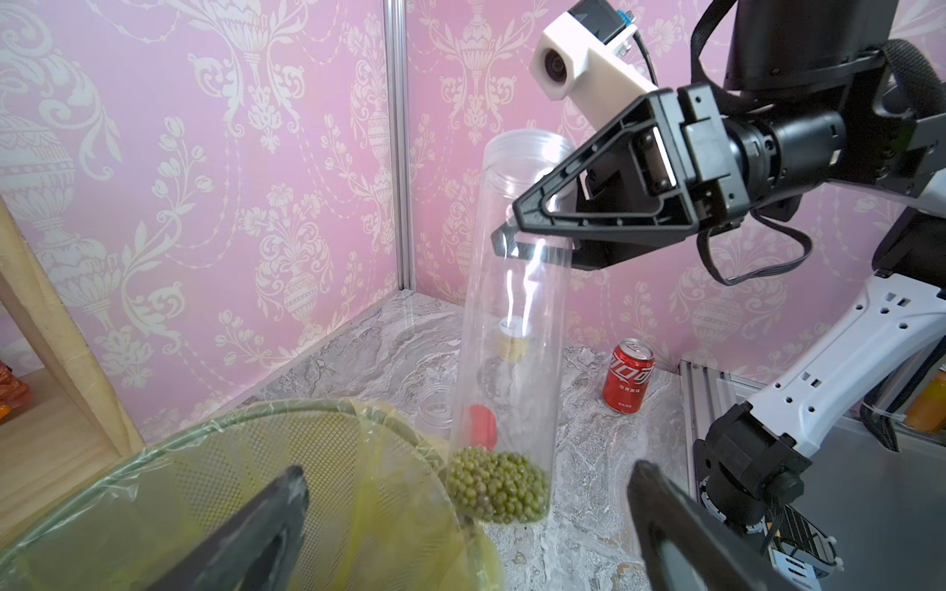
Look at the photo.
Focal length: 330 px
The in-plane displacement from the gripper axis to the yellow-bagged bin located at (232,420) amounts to 16.1 centimetres left and 8.8 centimetres down.
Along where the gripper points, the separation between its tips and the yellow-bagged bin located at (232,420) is 10.2 centimetres.
